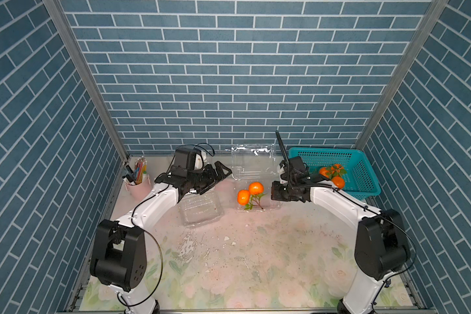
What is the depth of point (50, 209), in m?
0.75
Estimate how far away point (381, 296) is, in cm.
81.5
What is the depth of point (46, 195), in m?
0.73
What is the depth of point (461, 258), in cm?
69.4
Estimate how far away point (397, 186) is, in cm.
96.0
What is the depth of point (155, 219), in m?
0.56
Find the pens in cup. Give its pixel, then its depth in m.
(134, 176), 1.001 m
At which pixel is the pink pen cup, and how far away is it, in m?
(136, 191), 1.009 m
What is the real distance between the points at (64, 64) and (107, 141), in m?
0.36
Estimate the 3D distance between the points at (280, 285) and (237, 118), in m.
0.71
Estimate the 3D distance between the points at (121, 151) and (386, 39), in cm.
121.4
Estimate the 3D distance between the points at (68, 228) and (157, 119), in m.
0.56
